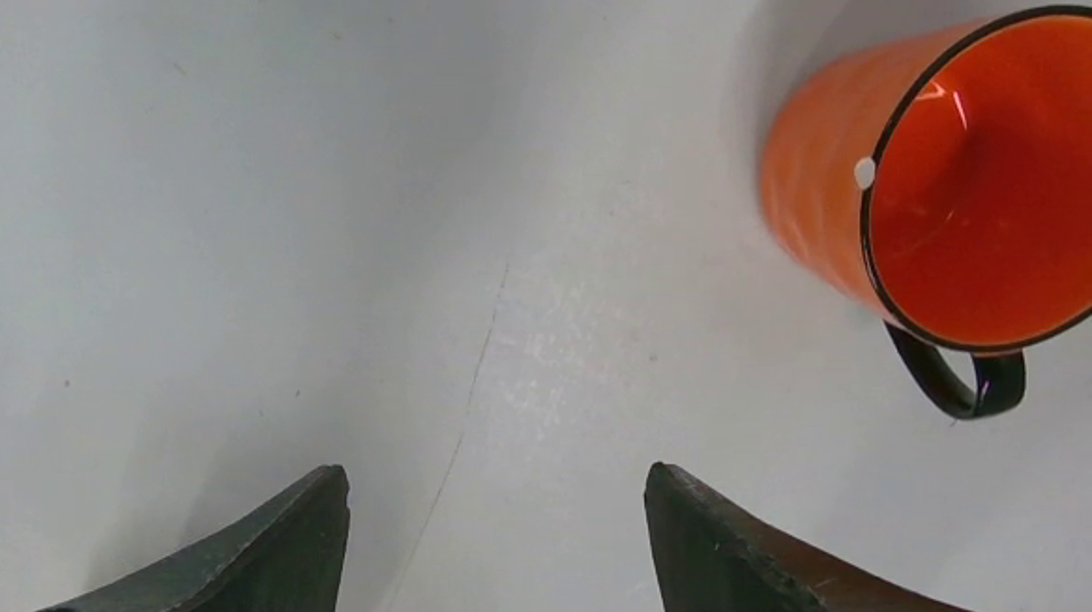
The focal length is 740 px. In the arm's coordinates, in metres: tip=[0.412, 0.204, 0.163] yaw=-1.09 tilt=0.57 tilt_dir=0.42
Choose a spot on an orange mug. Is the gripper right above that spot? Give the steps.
Orange mug: pixel (830, 165)
Going straight down, the gripper lands at: (485, 320)
Offset right in the picture ≈ 0.099 m
Offset up in the picture ≈ 0.059 m
Picture right, in the arm's axes = (cos(yaw), sin(yaw)) = (cos(-1.09), sin(-1.09)) = (0.462, -0.887)
Picture up, in the arm's axes = (-sin(yaw), cos(yaw)) = (0.887, 0.462)
Move = offset right * picture right + offset up * picture up = 0.099 * (0.462, -0.887) + 0.059 * (0.887, 0.462) = (0.098, -0.061) m
Goal = tip + move = (0.412, 0.204) + (0.098, -0.061) = (0.510, 0.143) m
Distance to move = sqrt(0.098^2 + (-0.061)^2) = 0.115 m
Lined up (within 0.02 m)? 0.115 >= 0.02, so no
